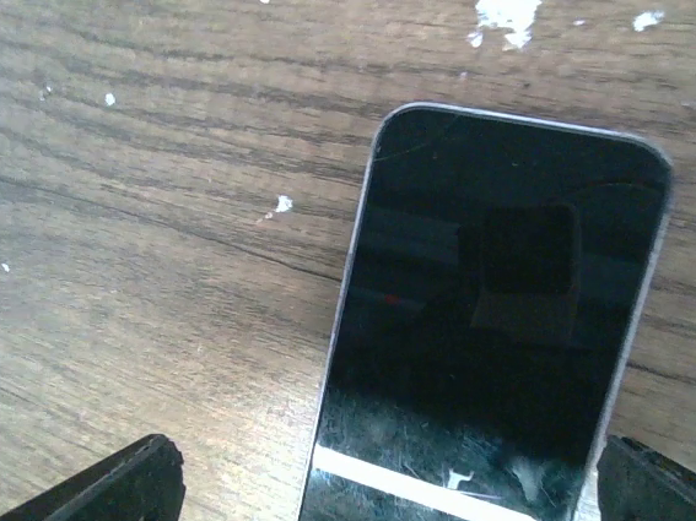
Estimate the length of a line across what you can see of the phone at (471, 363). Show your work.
Physical span ≈ 7.2 cm
Endpoints: (332, 335), (614, 393)
Span in the image = √((614 - 332)² + (393 - 335)²) = 288 px
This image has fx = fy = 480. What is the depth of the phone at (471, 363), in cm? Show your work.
Depth = focal length × physical span / span in the image = 480 × 7.2 / 288 = 12.0 cm
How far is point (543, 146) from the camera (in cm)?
11.1
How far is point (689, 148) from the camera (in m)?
0.11
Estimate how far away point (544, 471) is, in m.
0.12
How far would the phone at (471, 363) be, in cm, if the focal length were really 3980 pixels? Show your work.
Depth = focal length × physical span / span in the image = 3980 × 7.2 / 288 = 99.5 cm
